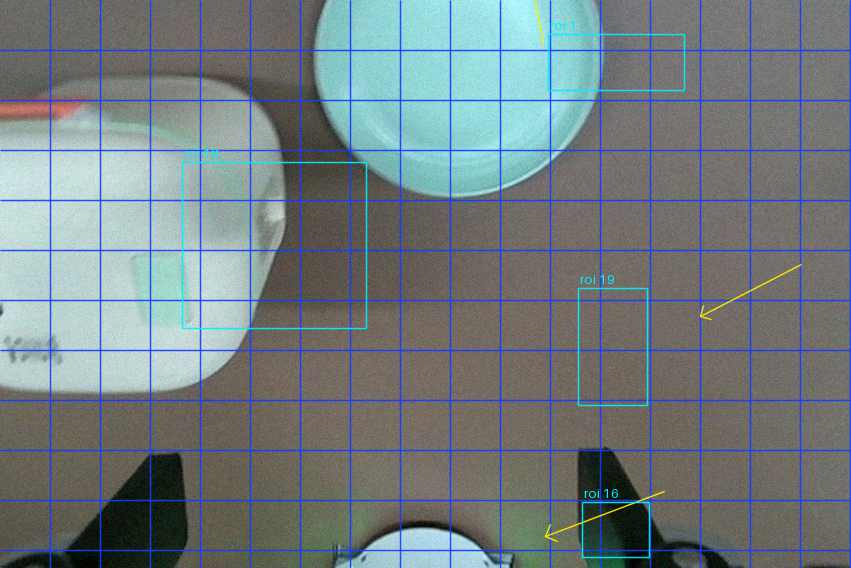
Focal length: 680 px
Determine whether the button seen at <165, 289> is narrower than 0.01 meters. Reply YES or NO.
NO

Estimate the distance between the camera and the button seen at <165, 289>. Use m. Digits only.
0.368

